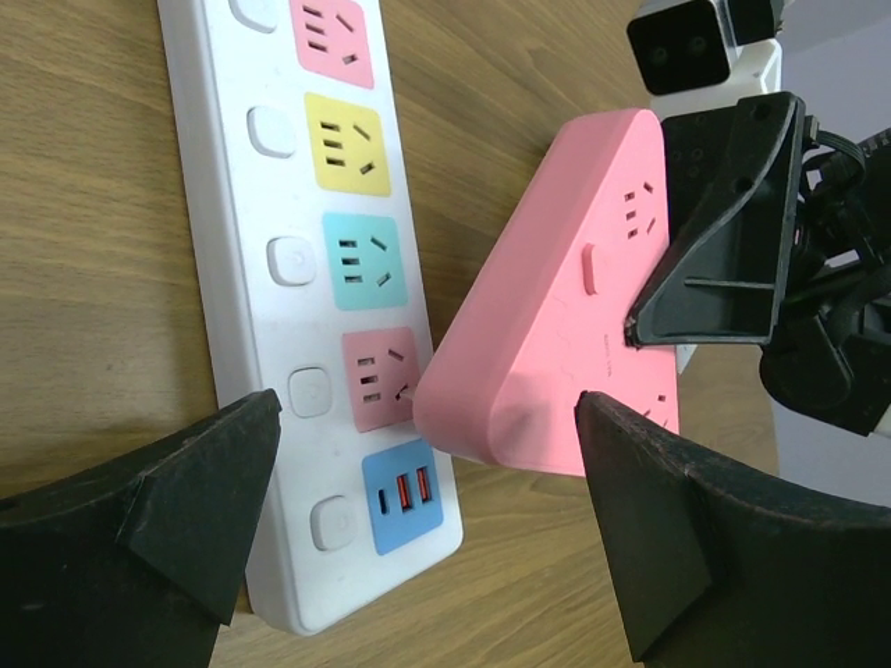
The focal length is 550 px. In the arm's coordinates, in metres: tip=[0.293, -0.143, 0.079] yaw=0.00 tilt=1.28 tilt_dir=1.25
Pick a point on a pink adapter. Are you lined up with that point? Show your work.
Pink adapter: at (533, 340)
Where the gripper would land if it went straight down: (337, 414)
Gap right in the picture ≈ 0.020 m
Gap up in the picture ≈ 0.017 m
Picture right, in the arm's axes = (cos(yaw), sin(yaw)) = (cos(0.00), sin(0.00)) = (1.000, 0.000)
Picture up, in the arm's axes = (-sin(yaw), cos(yaw)) = (0.000, 1.000)
Move = gap right * picture right + gap up * picture up = 0.020 * (1.000, 0.000) + 0.017 * (0.000, 1.000) = (0.020, 0.017) m
Goal = tip + move = (0.293, -0.143) + (0.020, 0.017) = (0.313, -0.126) m
Distance to move = sqrt(0.020^2 + 0.017^2) = 0.026 m
Lined up (within 0.02 m)? 0.026 >= 0.02, so no
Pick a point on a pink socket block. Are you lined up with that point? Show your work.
Pink socket block: at (329, 27)
Where the gripper would land if it went straight down: (337, 414)
Gap right in the picture ≈ -0.018 m
Gap up in the picture ≈ 0.137 m
Picture right, in the arm's axes = (cos(yaw), sin(yaw)) = (cos(0.00), sin(0.00)) = (1.000, 0.000)
Picture up, in the arm's axes = (-sin(yaw), cos(yaw)) = (0.000, 1.000)
Move = gap right * picture right + gap up * picture up = -0.018 * (1.000, 0.000) + 0.137 * (0.000, 1.000) = (-0.018, 0.137) m
Goal = tip + move = (0.293, -0.143) + (-0.018, 0.137) = (0.275, -0.006) m
Distance to move = sqrt((-0.018)^2 + 0.137^2) = 0.138 m
Lined up (within 0.02 m)? 0.138 >= 0.02, so no
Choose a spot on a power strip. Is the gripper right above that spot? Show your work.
Power strip: at (293, 149)
Where the gripper would land if it went straight down: (337, 414)
Gap right in the picture ≈ -0.027 m
Gap up in the picture ≈ 0.083 m
Picture right, in the arm's axes = (cos(yaw), sin(yaw)) = (cos(0.00), sin(0.00)) = (1.000, 0.000)
Picture up, in the arm's axes = (-sin(yaw), cos(yaw)) = (0.000, 1.000)
Move = gap right * picture right + gap up * picture up = -0.027 * (1.000, 0.000) + 0.083 * (0.000, 1.000) = (-0.027, 0.083) m
Goal = tip + move = (0.293, -0.143) + (-0.027, 0.083) = (0.266, -0.060) m
Distance to move = sqrt((-0.027)^2 + 0.083^2) = 0.087 m
Lined up (within 0.02 m)? 0.087 >= 0.02, so no
